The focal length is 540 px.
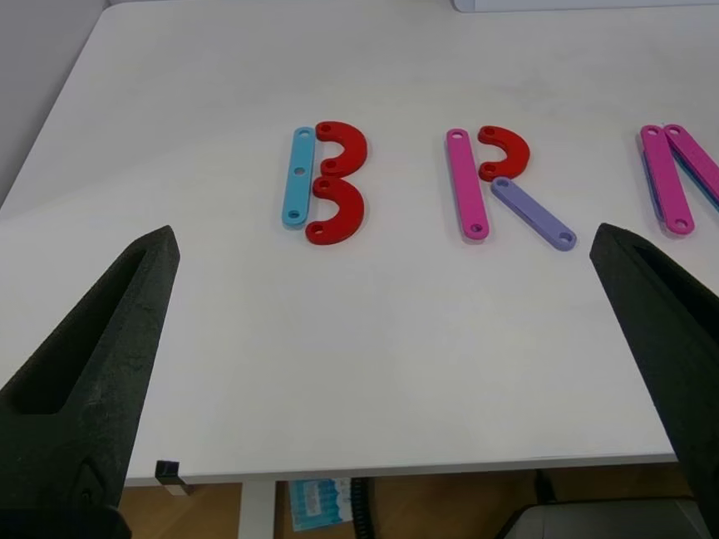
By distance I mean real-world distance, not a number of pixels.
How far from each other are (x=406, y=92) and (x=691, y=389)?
1.556 ft

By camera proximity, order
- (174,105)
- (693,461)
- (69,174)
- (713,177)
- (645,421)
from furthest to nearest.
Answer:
(174,105)
(69,174)
(713,177)
(645,421)
(693,461)

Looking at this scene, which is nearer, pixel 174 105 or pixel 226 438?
pixel 226 438

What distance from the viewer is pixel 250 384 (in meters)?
0.346

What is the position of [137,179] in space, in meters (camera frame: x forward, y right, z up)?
(0.463, -0.195, 0.079)

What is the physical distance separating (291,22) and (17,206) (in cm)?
35.9

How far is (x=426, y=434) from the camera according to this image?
324 millimetres

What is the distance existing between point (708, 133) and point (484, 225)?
0.796 ft

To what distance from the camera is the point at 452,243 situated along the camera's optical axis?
409 mm

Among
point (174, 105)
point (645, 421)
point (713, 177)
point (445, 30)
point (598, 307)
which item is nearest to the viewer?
point (645, 421)

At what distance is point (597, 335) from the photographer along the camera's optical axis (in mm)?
359

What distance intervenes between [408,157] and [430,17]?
0.242 meters

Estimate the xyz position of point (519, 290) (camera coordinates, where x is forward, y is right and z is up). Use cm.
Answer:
(38.3, 11.3, -1.5)

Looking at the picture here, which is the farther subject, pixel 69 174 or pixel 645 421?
pixel 69 174

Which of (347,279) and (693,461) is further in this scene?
(347,279)

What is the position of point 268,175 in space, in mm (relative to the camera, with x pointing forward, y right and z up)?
(459, -79, 81)

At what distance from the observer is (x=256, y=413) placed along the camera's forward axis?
334 mm

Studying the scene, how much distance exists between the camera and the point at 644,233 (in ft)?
1.345

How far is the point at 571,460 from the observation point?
1.034 feet

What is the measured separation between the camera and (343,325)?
0.370 m

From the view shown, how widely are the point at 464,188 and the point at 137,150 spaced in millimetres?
298

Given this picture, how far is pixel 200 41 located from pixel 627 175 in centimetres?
46.8

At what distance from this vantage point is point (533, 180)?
44.6cm
